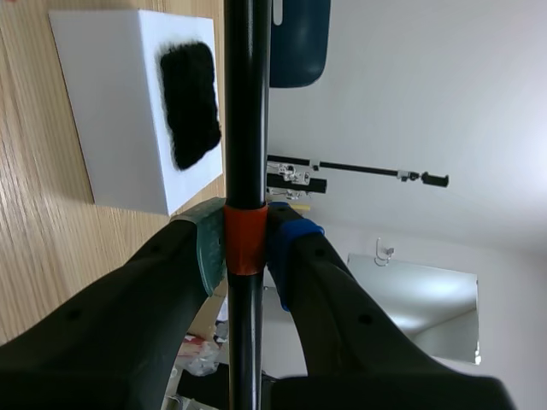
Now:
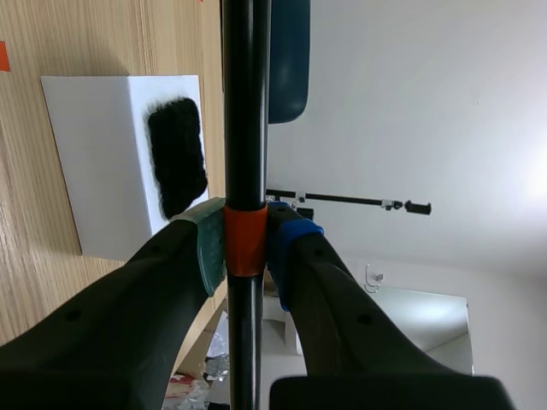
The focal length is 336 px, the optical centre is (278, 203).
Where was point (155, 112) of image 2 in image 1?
[167, 53]
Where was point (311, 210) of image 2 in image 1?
[324, 181]
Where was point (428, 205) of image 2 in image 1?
[446, 177]
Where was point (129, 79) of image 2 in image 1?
[140, 13]
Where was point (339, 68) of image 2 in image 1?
[361, 31]
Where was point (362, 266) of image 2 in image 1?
[373, 240]
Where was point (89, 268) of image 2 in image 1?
[101, 218]
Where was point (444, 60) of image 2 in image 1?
[473, 23]
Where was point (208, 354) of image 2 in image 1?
[218, 317]
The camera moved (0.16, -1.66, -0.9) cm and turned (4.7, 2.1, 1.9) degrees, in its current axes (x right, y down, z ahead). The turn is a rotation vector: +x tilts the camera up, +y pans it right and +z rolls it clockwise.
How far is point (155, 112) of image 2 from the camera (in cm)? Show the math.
Match in image 1: (167, 53)
Lens distortion: small
Corrected for the turn = (167, 53) rotated by (-4.7, -2.1, -1.9) degrees = (153, 87)
Shift in y = 87 - 112 = -25 px
Pixels from centre = 87 - 203 = -116 px
Depth = (focal length * move down - pixels from centre * move ahead) / shift = (336 * (-1.66) - (-116) * (-0.9)) / (-25) = (-557.76 - 104.4) / (-25) = -662.16 / (-25) = 26.5 cm
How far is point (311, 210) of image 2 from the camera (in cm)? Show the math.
Match in image 1: (324, 181)
Lens distortion: small
Corrected for the turn = (324, 181) rotated by (-4.7, -2.1, -1.9) degrees = (311, 207)
Shift in y = 207 - 210 = -3 px, too small to triangulate
Depth by eye ~ 192.1 cm
